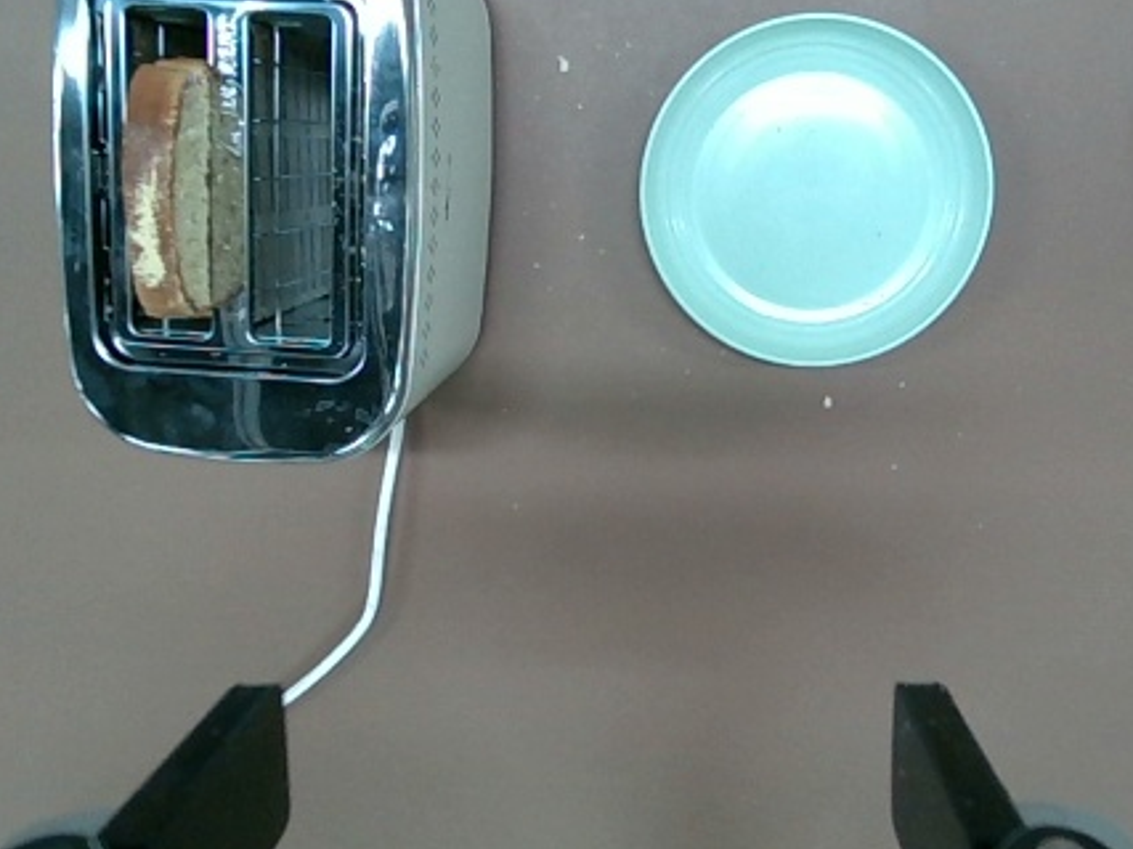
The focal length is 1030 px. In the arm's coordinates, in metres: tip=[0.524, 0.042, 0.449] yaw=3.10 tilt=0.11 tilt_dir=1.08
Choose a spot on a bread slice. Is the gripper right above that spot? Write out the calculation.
Bread slice: pixel (181, 171)
Going straight down, the gripper lands at: (678, 282)
Gap right in the picture: about -0.183 m
Gap up in the picture: about 0.077 m
Picture right, in the arm's axes = (cos(yaw), sin(yaw)) = (cos(3.10), sin(3.10)) = (-0.999, 0.042)
Picture up, in the arm's axes = (-sin(yaw), cos(yaw)) = (-0.042, -0.999)
Move = gap right * picture right + gap up * picture up = -0.183 * (-0.999, 0.042) + 0.077 * (-0.042, -0.999) = (0.180, -0.085) m
New position = tip + move = (0.524, 0.042) + (0.180, -0.085) = (0.704, -0.043) m
Length of the move = sqrt(0.180^2 + (-0.085)^2) = 0.199 m
Lined up (within 0.02 m)? 0.199 >= 0.02, so no
